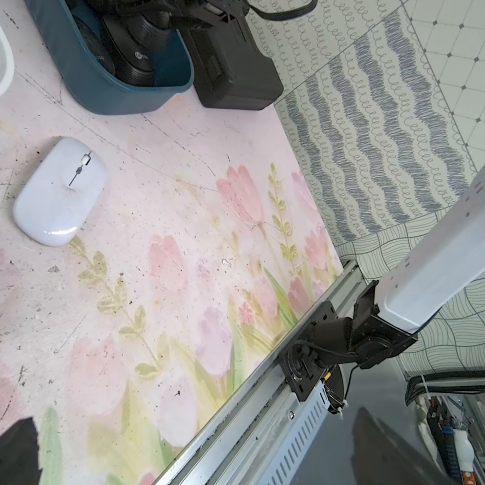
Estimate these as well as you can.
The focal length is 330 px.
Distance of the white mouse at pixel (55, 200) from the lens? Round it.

29 cm.

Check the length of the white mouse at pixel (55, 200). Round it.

10 cm.

